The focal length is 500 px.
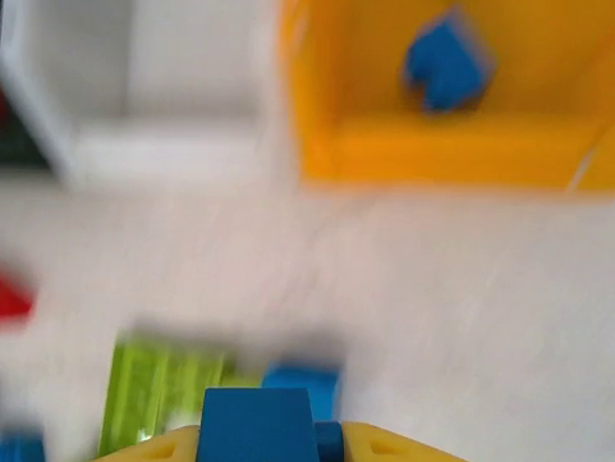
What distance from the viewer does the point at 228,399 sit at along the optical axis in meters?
0.09

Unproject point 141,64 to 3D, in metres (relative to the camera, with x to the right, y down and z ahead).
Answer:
(-0.090, -0.089, 0.269)

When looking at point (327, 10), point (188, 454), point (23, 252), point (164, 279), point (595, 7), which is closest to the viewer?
point (188, 454)

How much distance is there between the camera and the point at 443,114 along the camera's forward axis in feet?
0.75

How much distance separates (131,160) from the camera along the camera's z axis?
231mm

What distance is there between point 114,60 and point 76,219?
9.1 cm

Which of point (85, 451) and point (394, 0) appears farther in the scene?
point (85, 451)

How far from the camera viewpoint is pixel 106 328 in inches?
10.63

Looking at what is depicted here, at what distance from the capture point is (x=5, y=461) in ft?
0.85

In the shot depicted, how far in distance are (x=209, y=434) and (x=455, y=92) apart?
168 mm

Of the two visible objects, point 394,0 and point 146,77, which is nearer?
point 394,0

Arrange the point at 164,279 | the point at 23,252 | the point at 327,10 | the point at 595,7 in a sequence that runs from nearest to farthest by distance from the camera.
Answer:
the point at 327,10 < the point at 595,7 < the point at 164,279 < the point at 23,252

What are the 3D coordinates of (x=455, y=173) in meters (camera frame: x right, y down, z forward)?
(0.057, -0.022, 0.202)

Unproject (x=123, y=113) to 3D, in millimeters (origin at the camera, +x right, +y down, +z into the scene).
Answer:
(-97, -62, 260)

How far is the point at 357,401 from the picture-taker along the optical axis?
9.36 inches

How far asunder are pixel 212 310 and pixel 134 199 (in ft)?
0.25

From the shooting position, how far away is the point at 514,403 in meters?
0.22

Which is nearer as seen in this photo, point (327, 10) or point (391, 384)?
point (327, 10)

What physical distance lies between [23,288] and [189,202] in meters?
0.12

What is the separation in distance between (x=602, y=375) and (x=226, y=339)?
0.555 ft

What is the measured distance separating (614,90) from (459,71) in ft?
0.17

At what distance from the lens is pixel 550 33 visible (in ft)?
0.75

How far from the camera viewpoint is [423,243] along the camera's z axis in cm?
23.6
